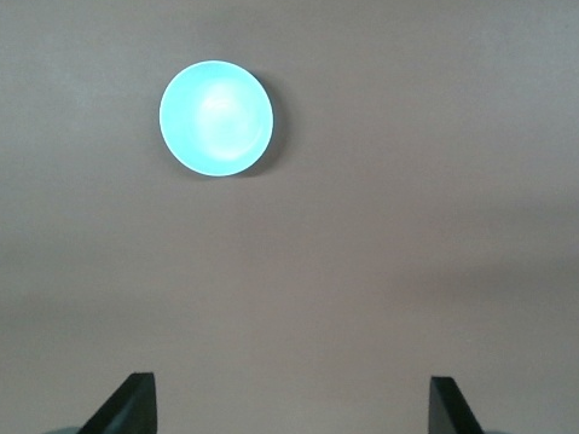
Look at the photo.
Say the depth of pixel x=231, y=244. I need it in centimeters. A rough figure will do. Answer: 57
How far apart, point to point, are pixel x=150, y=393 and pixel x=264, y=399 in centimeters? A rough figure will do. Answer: 50
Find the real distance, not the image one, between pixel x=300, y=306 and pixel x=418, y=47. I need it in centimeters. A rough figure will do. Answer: 34
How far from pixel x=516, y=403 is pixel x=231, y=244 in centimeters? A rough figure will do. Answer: 42
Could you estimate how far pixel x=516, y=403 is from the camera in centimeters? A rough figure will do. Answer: 59
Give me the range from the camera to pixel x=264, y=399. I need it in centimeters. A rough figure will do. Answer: 61
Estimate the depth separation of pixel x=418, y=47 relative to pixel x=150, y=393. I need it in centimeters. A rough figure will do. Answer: 36
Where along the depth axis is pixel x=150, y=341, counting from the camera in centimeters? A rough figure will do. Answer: 61
